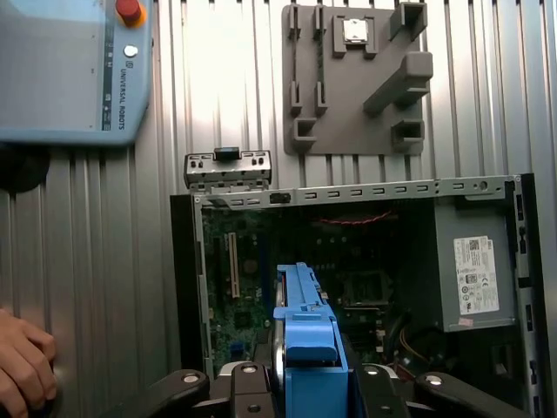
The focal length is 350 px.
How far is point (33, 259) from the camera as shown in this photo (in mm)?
462

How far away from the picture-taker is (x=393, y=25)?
1.623 ft

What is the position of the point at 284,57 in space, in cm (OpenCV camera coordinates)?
(0.8, -22.5, 49.6)

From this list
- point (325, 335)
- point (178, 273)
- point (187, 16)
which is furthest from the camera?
point (187, 16)

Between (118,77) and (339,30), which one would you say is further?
(339,30)

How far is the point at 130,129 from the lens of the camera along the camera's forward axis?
0.444m

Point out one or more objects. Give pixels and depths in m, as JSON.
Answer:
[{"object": "ribbed table", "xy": [227, 86], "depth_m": 0.492}, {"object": "grey fixture", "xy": [357, 77], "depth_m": 0.502}, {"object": "grey power supply", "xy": [474, 279], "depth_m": 0.350}]

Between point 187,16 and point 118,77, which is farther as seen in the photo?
point 187,16

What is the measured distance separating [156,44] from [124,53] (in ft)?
0.186

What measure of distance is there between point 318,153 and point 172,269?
263 mm

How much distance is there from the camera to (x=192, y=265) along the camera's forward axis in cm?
31.0

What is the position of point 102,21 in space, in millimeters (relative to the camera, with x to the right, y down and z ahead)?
(-233, -253, 450)

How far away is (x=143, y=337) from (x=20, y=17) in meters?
0.454

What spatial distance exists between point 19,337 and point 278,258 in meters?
0.340

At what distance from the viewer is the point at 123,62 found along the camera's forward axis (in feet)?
1.463

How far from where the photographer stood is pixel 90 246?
469 mm

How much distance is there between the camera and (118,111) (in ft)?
1.456

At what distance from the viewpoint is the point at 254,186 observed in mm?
366
